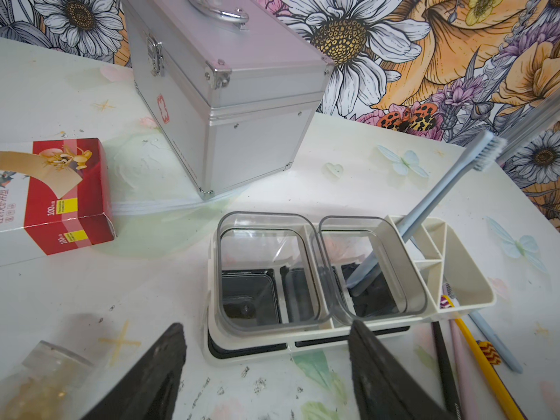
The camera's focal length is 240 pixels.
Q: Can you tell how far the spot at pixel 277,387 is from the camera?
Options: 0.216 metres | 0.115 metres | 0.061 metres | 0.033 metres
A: 0.216 metres
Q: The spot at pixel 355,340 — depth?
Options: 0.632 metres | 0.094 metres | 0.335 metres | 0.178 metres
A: 0.094 metres
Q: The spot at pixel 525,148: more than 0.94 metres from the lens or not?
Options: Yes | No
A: No
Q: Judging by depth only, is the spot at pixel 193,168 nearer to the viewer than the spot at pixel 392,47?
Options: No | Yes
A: Yes
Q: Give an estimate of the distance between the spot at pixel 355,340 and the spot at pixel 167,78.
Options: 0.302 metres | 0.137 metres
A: 0.302 metres
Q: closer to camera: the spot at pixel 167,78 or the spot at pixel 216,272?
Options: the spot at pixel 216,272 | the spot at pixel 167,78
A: the spot at pixel 216,272
